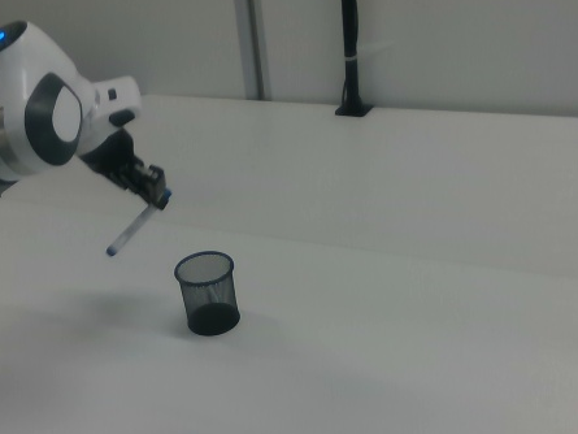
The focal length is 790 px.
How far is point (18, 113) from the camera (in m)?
0.897
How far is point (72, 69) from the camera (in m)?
0.980
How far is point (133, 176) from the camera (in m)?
1.114
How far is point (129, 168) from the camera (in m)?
1.095
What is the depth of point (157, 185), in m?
1.115
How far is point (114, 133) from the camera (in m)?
1.057
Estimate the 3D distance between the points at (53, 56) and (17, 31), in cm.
5.0
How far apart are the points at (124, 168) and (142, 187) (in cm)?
4.9
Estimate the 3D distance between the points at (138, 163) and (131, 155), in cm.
1.8
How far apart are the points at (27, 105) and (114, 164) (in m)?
0.196
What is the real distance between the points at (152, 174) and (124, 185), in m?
0.074
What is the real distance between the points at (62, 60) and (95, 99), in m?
0.069
